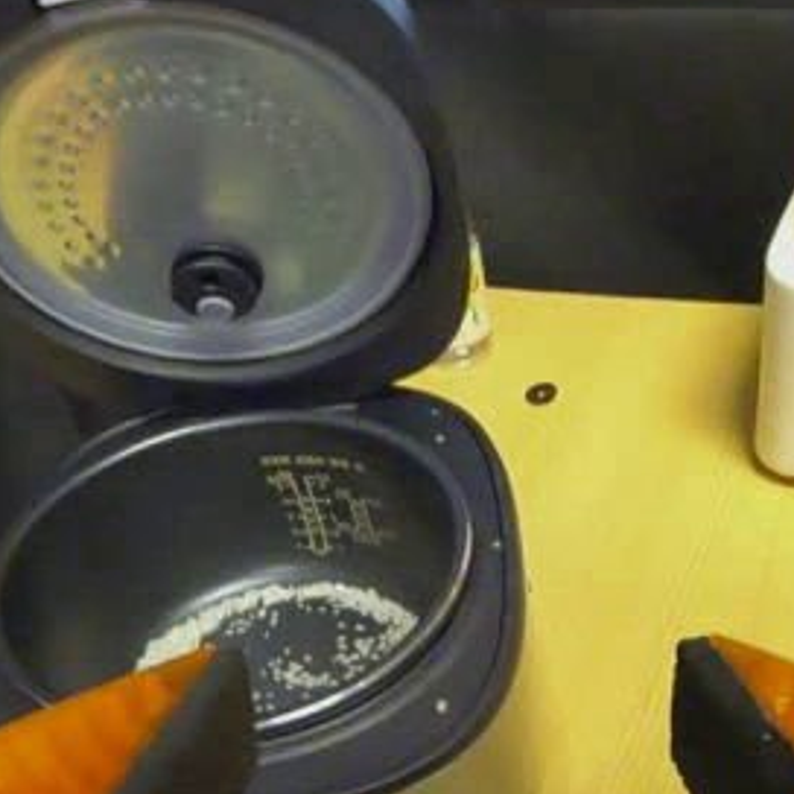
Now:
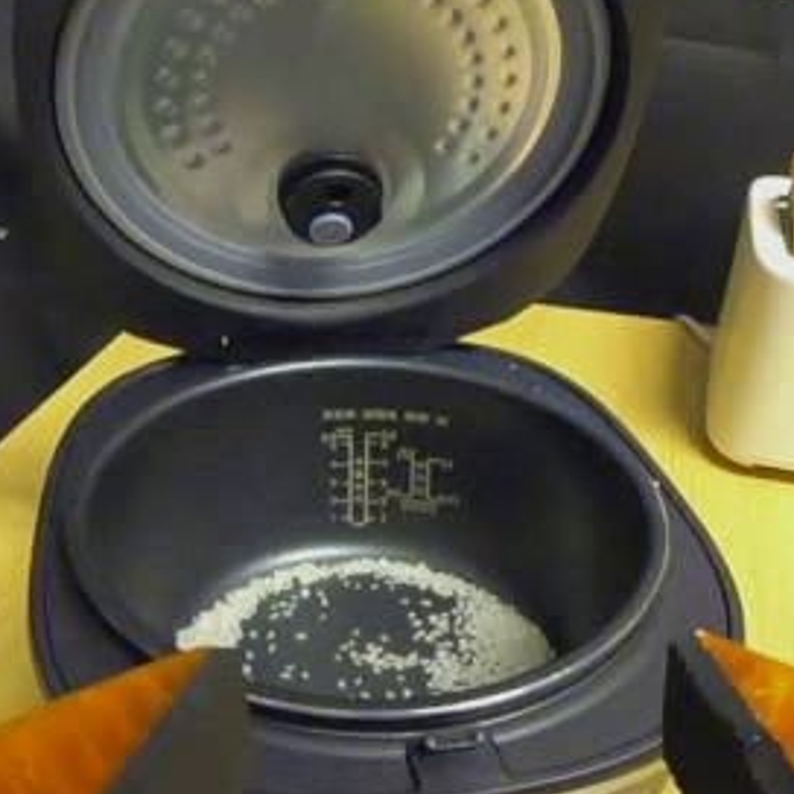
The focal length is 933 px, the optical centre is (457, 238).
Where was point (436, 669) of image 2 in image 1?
[333, 688]
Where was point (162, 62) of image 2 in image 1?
[31, 187]
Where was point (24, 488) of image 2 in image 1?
hidden
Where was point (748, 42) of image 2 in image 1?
out of view
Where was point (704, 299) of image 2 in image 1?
out of view
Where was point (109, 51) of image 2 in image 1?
out of view
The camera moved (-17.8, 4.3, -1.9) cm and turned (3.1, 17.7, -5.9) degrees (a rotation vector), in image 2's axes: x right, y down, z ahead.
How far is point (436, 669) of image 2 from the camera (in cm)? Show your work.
Same point in image 1: (333, 688)
Lens distortion: too large to triangulate
Depth by eye ≈ 34.8 cm
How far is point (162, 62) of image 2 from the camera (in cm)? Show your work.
Same point in image 1: (31, 187)
Lens distortion: too large to triangulate
Depth by eye ≈ 32.2 cm
